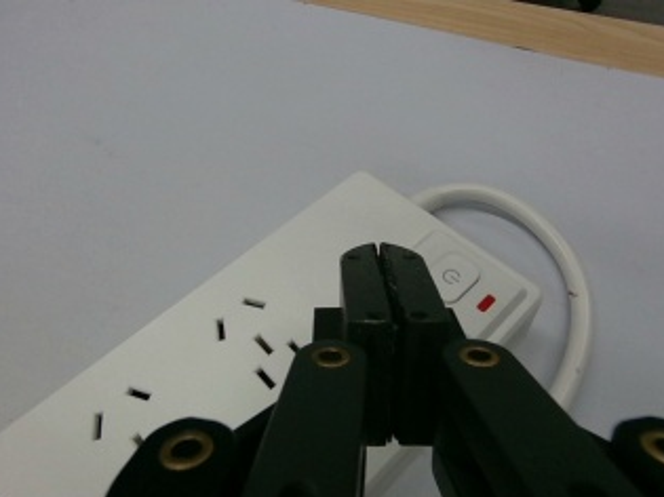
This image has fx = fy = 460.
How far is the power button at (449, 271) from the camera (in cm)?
14.9
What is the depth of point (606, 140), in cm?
21.7
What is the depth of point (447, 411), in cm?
6.9
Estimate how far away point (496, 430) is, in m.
0.056
